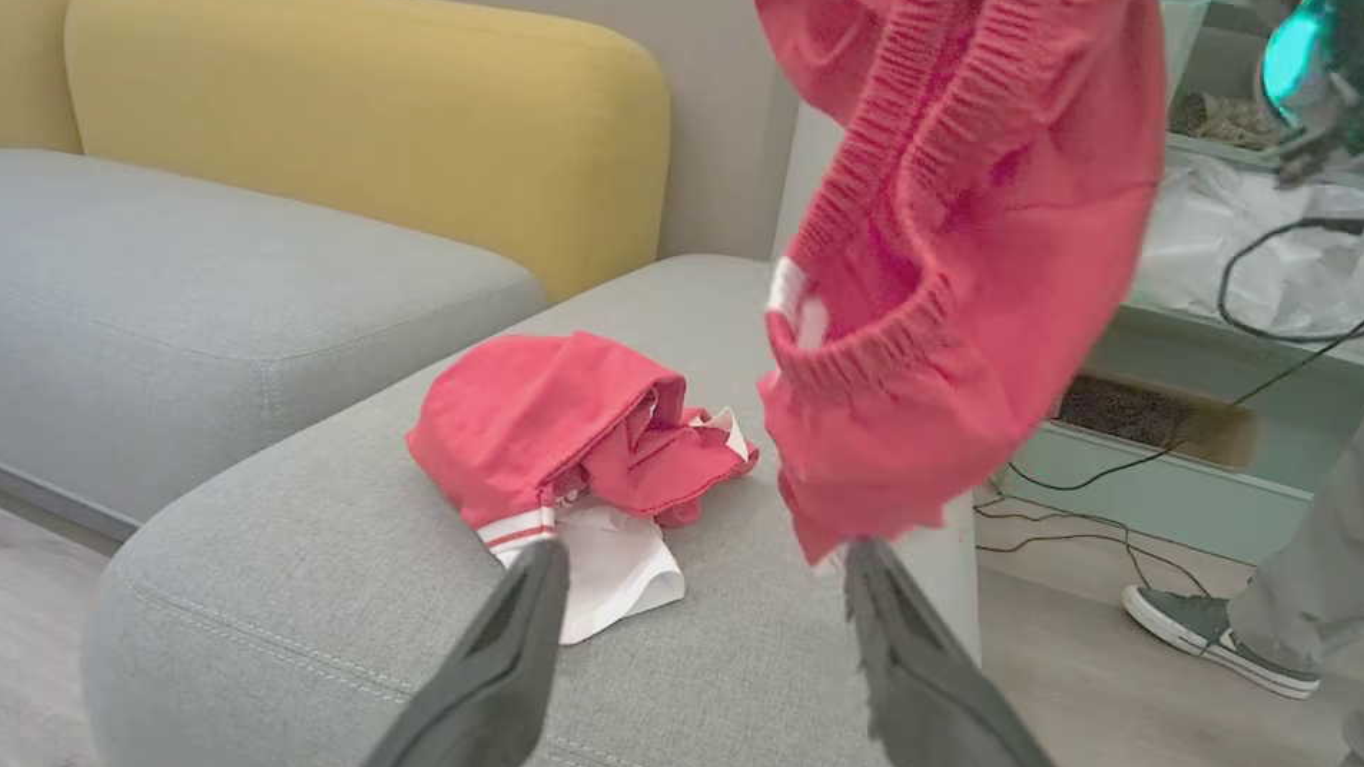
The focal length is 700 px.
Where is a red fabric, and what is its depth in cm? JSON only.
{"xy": [554, 415], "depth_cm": 39.0}
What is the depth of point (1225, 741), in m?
0.89
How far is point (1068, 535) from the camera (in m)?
1.29
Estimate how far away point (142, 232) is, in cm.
83.5
